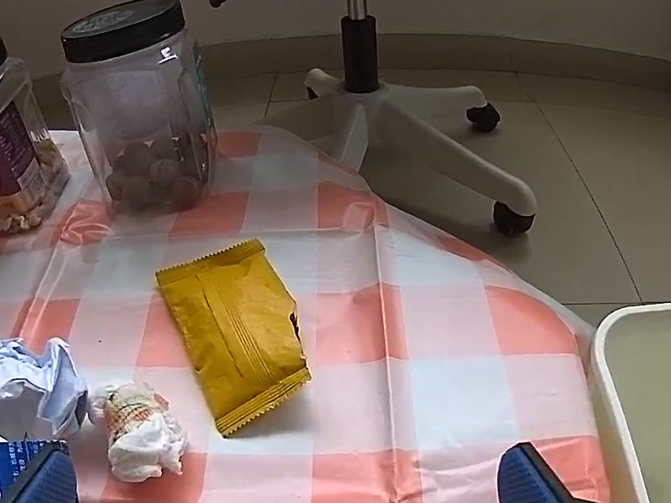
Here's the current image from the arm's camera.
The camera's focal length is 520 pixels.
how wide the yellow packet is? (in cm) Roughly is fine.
I'd estimate 7 centimetres.

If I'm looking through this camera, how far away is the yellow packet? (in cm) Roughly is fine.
Roughly 31 centimetres.

